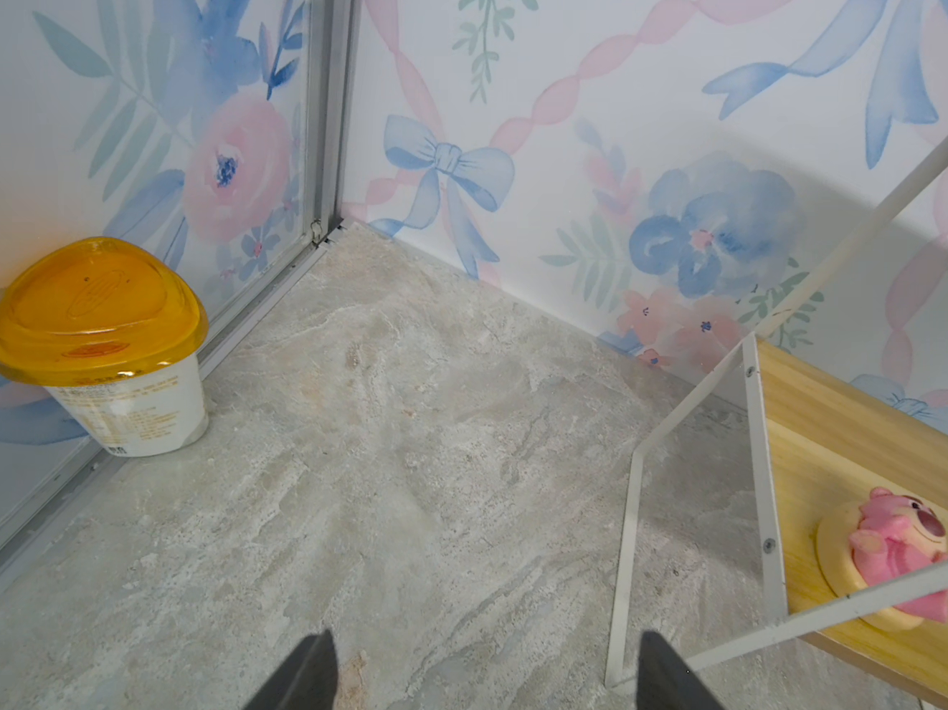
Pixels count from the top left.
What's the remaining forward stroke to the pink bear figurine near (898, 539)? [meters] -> ~0.104 m
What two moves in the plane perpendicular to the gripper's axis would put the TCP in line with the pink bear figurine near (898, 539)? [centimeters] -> right by 19.1 cm and down by 7.4 cm
